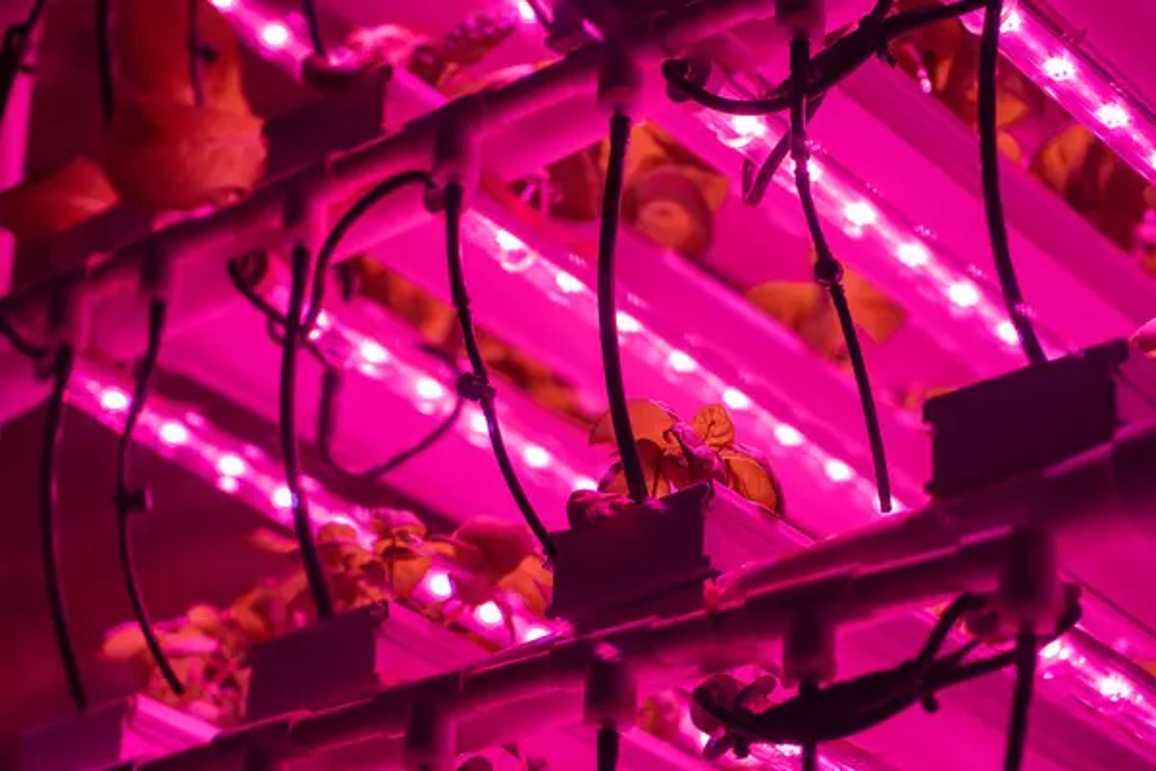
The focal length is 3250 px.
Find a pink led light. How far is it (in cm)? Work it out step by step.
Pixel: (877, 230)
Endpoints: (700, 110), (1050, 345)
Apparent size = sqrt((1050 - 700)^2 + (345 - 110)^2) = 422 px
True size ≈ 29.8 cm
Distance from the camera = focal length * true size / apparent size = 3250 * 29.8 / 422 = 229.5 cm
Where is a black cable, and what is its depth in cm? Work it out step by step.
Pixel: (833, 266)
Endpoints: (790, 43), (887, 509)
Apparent size = sqrt((887 - 790)^2 + (509 - 43)^2) = 476 px
True size ≈ 27.9 cm
Distance from the camera = focal length * true size / apparent size = 3250 * 27.9 / 476 = 190.5 cm
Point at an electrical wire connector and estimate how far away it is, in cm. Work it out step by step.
Pixel: (1033, 583)
Endpoints: (1031, 531), (1033, 633)
Apparent size = sqrt((1033 - 1031)^2 + (633 - 531)^2) = 102 px
True size ≈ 5.3 cm
Distance from the camera = focal length * true size / apparent size = 3250 * 5.3 / 102 = 168.9 cm
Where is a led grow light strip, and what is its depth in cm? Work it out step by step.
Pixel: (262, 484)
Endpoints: (74, 376), (548, 635)
Apparent size = sqrt((548 - 74)^2 + (635 - 376)^2) = 540 px
True size ≈ 42.7 cm
Distance from the camera = focal length * true size / apparent size = 3250 * 42.7 / 540 = 257.0 cm
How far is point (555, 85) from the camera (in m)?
2.03
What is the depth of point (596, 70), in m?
2.01
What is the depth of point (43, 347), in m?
2.33
